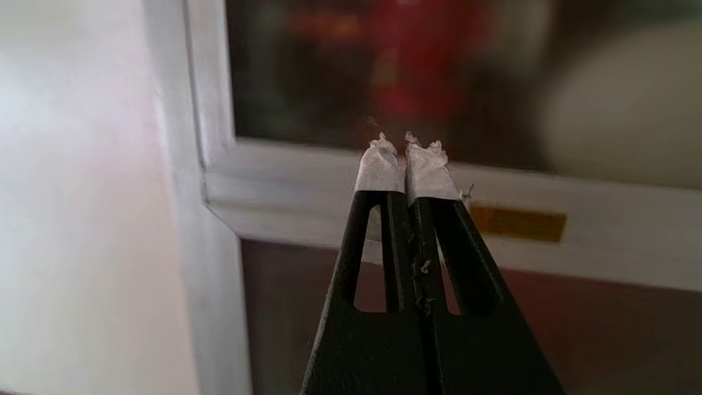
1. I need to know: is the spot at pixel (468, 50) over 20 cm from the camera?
Yep
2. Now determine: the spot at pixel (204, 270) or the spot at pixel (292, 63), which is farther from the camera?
The spot at pixel (204, 270)
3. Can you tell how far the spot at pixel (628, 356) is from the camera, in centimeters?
53.7 cm
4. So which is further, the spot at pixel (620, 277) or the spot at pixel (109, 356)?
The spot at pixel (109, 356)
